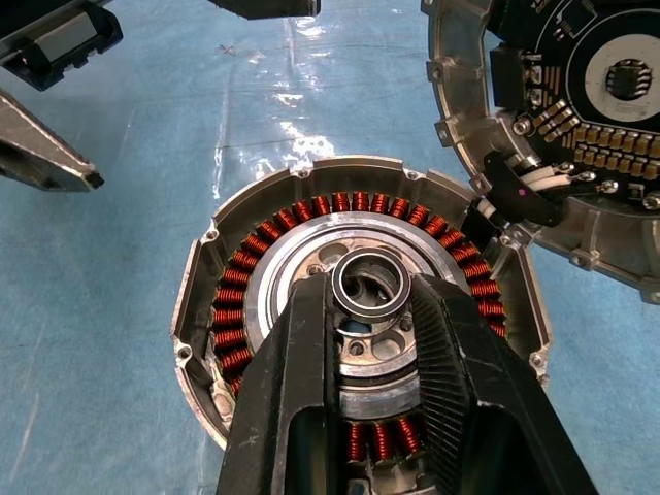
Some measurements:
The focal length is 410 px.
- distance camera to the spot at x=573, y=217 (inches): 4
- closer to camera (the spot at x=351, y=86 vs the spot at x=625, y=332): spot at x=625, y=332
- lens-to-spot at x=67, y=209 distance (inches): 6
- camera range to the spot at x=92, y=37 (inches): 5
- depth reading for the spot at x=267, y=253 (inches): 4
- the spot at x=625, y=332 → the spot at x=267, y=253 length (inches): 5
